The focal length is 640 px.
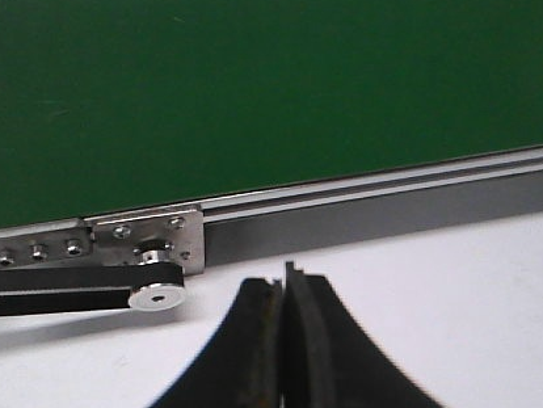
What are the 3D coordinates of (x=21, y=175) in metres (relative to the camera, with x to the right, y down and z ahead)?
(-0.114, -0.013, 0.295)

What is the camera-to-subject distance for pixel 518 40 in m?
0.354

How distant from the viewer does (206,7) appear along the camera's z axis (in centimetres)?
35.6

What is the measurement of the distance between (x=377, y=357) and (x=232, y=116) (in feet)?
0.789

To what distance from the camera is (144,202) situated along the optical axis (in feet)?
0.956

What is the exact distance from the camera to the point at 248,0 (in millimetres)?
360

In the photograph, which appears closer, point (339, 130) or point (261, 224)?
point (339, 130)

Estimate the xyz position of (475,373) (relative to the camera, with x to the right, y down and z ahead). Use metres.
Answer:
(0.103, 0.085, 0.331)

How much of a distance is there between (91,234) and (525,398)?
0.740ft

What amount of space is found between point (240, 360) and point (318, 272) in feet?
0.883

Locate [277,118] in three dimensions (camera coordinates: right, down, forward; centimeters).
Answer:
(0.3, -4.3, 31.9)

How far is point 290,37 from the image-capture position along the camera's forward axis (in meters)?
0.347

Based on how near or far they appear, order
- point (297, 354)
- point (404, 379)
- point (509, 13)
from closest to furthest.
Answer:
point (404, 379)
point (297, 354)
point (509, 13)

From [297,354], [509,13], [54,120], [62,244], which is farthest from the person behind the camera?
[509,13]

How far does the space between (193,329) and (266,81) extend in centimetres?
13.4

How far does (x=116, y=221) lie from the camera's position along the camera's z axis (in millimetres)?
288

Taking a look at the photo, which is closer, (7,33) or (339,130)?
(339,130)

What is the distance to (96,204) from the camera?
0.950 feet

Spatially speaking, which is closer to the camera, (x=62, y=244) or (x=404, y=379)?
(x=404, y=379)

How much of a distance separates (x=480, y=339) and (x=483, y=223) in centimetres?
7.0

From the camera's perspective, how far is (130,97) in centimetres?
32.1

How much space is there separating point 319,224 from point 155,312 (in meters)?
0.102

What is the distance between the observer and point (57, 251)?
0.290m
